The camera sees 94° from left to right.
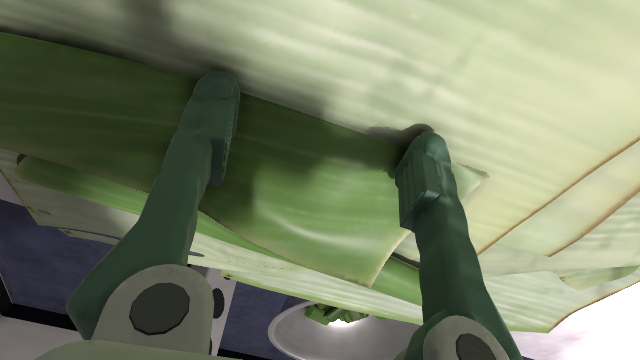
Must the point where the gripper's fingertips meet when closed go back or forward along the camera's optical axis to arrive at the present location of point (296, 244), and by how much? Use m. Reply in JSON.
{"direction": "forward", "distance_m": 0.027}

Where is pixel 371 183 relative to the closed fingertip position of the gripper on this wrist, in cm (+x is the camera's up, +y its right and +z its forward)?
(-2.3, 2.4, 1.6)

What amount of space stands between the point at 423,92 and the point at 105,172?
0.142 metres

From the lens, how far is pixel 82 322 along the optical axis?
0.176 feet

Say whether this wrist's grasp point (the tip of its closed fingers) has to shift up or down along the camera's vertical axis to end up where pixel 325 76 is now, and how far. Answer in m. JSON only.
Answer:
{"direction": "up", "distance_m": 0.020}

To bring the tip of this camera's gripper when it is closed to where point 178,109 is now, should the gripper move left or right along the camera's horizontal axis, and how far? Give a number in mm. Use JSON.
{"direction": "left", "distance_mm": 63}

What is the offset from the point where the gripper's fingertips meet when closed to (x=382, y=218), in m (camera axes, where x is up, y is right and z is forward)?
(-0.043, 0.033, 0.032)

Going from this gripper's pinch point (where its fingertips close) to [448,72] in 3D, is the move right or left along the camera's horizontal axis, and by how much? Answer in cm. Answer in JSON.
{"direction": "right", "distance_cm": 4.9}

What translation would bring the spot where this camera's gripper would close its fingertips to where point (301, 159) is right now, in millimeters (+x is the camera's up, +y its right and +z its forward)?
(-11, -11, 9)

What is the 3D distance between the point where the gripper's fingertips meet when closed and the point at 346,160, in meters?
0.017

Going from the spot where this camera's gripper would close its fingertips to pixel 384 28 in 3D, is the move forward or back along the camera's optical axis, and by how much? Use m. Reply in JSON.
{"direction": "back", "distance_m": 0.026}

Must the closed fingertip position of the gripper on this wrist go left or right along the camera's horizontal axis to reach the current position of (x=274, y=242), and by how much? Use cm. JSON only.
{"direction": "left", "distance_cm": 2.6}

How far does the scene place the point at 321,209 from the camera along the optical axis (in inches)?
6.06

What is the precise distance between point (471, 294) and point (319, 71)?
0.300 ft

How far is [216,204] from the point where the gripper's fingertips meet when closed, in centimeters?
6.0

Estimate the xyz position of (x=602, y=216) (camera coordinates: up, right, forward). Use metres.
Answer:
(-0.020, 0.156, 0.164)

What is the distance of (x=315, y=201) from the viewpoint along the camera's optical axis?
0.497 feet

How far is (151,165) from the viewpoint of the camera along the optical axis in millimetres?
136

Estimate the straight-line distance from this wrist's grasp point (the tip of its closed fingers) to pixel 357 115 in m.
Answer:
0.017

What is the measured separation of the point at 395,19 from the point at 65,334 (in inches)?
104.24
